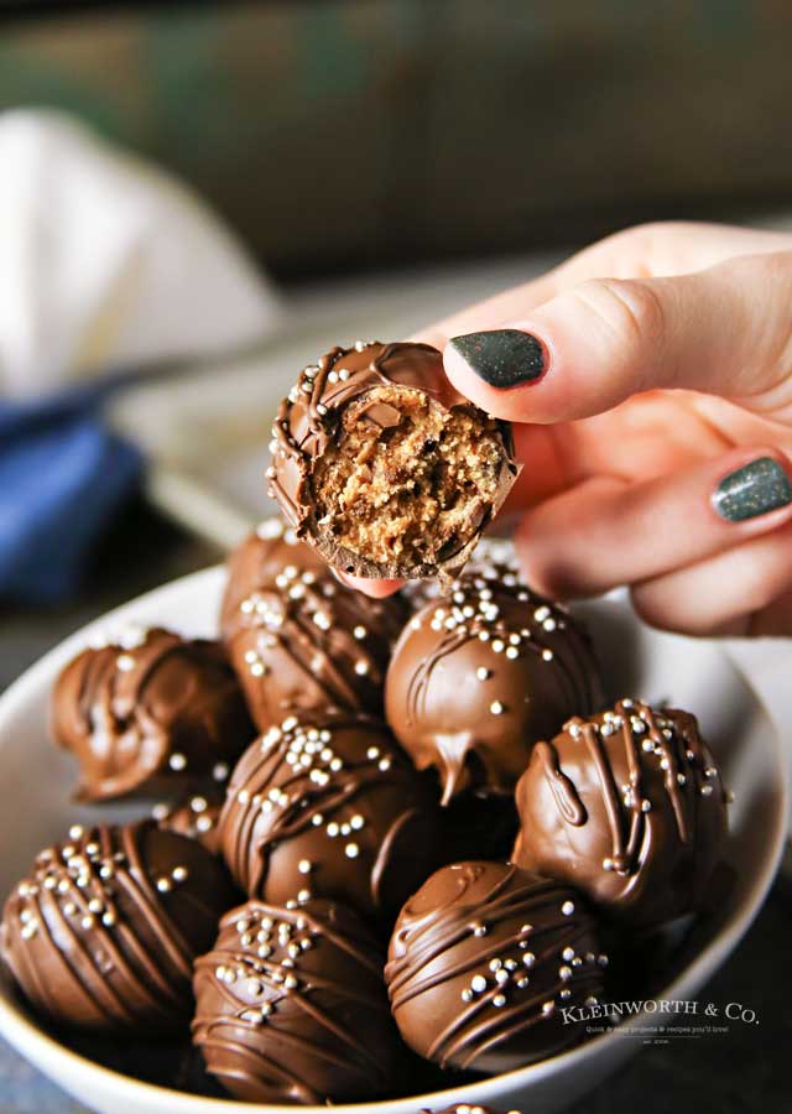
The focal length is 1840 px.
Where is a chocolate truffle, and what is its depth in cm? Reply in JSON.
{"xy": [389, 463], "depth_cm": 26.5}
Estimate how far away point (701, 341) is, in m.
0.276
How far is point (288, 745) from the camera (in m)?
0.284
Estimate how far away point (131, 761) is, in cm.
30.3
